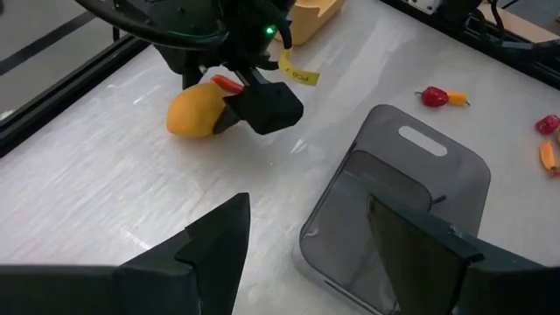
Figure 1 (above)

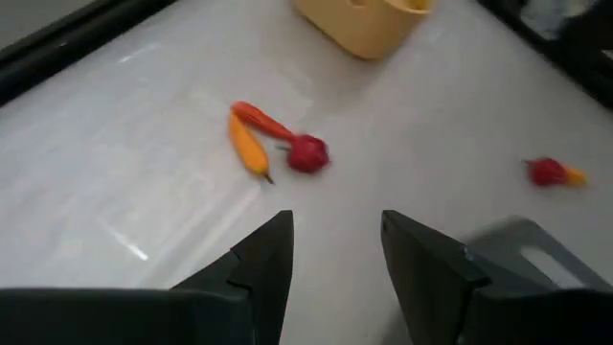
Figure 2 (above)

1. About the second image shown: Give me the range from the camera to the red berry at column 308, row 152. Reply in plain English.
The picture puts the red berry at column 308, row 152 at a depth of 24.3 cm.
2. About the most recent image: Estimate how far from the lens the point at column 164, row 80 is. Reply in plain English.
The distance from the camera to the point at column 164, row 80 is 25.2 cm.
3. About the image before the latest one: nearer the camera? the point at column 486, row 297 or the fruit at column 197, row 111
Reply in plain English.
Of the two, the point at column 486, row 297 and the fruit at column 197, row 111, the one nearest the camera is the point at column 486, row 297.
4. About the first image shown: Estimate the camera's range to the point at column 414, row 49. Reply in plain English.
The picture puts the point at column 414, row 49 at a depth of 48.5 cm.
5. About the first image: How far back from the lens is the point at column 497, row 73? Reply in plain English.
Along the camera's viewing axis, the point at column 497, row 73 is 48.8 cm out.
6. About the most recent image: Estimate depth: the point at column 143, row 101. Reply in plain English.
The point at column 143, row 101 is at a depth of 24.2 cm.
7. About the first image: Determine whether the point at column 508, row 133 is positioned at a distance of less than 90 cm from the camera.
Yes
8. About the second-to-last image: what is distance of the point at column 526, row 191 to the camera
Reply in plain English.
The depth of the point at column 526, row 191 is 38.2 cm.
